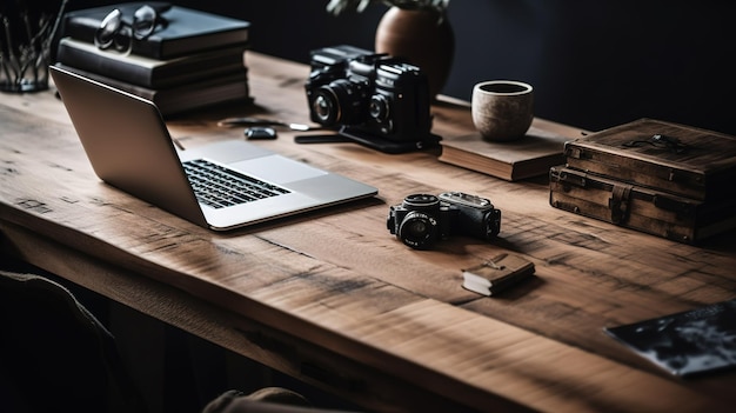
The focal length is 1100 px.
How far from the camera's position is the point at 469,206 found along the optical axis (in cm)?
161

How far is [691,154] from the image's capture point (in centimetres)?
164

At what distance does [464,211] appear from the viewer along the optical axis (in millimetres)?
1616

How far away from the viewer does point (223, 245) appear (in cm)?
157

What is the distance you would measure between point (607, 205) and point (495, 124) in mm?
321

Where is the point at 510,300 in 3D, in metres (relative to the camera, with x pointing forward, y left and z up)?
(1.40, -0.18, -0.12)

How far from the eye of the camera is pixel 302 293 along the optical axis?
1.40m

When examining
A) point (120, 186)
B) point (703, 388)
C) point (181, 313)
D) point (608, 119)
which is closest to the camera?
point (703, 388)

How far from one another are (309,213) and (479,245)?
0.28 metres

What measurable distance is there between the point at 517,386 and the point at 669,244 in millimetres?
533

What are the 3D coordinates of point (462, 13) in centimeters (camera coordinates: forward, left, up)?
(273, -24, 48)

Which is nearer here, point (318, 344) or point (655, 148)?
point (318, 344)

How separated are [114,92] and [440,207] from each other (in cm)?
51

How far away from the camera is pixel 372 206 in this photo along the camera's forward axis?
1757mm

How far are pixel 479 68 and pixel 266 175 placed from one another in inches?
41.5

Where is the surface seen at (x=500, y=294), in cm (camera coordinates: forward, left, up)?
(142, -17, -11)

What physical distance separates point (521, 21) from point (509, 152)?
0.78 metres

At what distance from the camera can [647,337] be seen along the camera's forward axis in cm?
129

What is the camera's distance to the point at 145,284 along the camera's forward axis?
1.56 meters

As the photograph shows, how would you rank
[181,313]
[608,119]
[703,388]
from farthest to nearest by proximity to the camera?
[608,119] → [181,313] → [703,388]

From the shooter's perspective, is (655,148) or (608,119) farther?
(608,119)

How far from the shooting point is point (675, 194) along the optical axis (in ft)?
5.21
